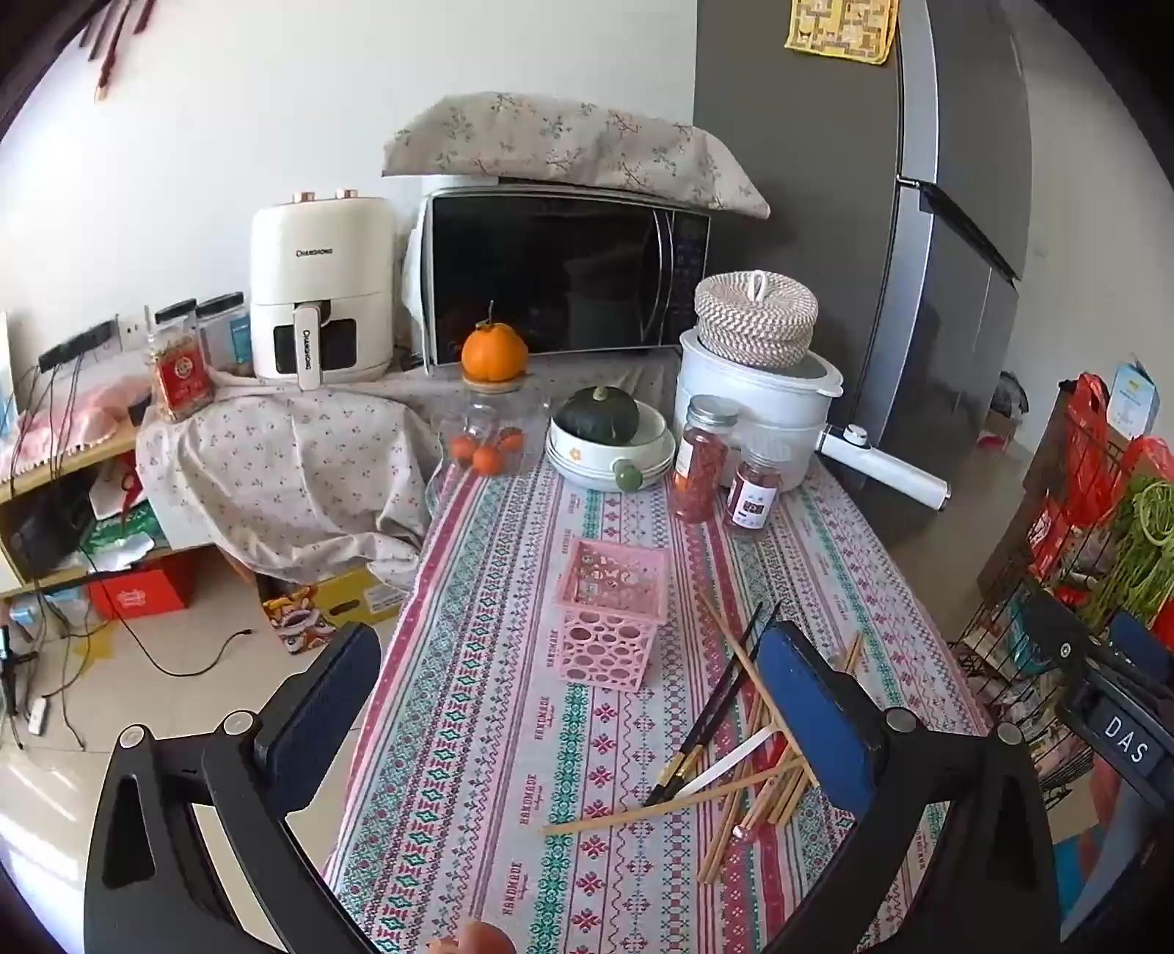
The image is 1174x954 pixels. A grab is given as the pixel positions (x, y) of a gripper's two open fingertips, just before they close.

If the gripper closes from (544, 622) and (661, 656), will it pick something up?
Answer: Yes

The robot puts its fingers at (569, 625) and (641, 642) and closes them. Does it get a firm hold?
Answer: No

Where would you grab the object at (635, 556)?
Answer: [[546, 622], [665, 644]]

